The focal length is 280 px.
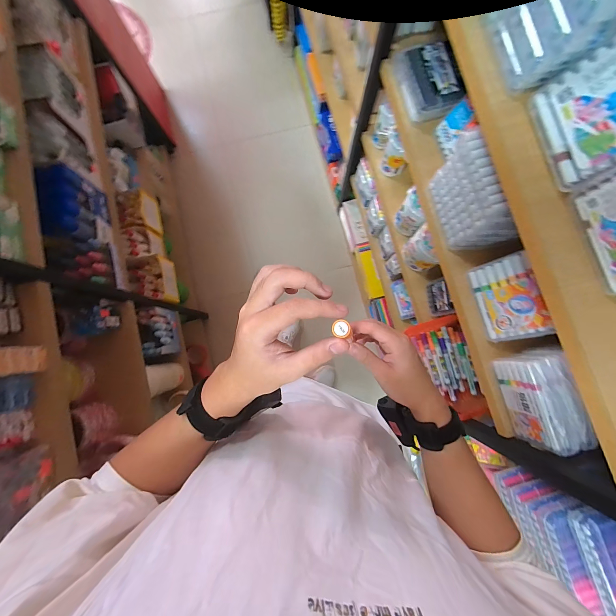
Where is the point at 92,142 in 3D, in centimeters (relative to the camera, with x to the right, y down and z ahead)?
(-59.0, -45.4, 77.0)

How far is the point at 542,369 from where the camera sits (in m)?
0.467

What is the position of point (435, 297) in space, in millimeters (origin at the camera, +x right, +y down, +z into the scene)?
(354, -29, 778)

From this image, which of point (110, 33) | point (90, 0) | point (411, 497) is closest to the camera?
point (411, 497)

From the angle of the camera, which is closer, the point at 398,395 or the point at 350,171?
the point at 398,395

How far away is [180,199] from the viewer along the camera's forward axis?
4.734 feet

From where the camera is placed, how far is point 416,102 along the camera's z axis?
590 mm

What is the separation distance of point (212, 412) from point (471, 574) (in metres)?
0.236

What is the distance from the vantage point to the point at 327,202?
4.778 ft

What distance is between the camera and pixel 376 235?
1.050 m

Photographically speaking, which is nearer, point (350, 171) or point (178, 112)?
point (350, 171)

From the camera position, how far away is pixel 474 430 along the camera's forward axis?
65.0 cm

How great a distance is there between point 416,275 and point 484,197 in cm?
36.0

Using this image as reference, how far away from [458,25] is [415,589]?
65.6 cm

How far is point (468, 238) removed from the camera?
1.772 ft

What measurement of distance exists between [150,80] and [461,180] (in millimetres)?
1550

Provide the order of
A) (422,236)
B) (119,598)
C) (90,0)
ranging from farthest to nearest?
1. (90,0)
2. (422,236)
3. (119,598)

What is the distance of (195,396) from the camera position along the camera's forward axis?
10.66 inches

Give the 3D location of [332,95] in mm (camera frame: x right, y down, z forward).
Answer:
(96, -823, 1087)

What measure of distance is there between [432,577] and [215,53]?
2.076 m

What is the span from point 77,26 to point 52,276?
2.484 ft

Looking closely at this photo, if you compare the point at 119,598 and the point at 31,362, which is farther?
the point at 31,362

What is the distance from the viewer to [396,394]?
13.18 inches
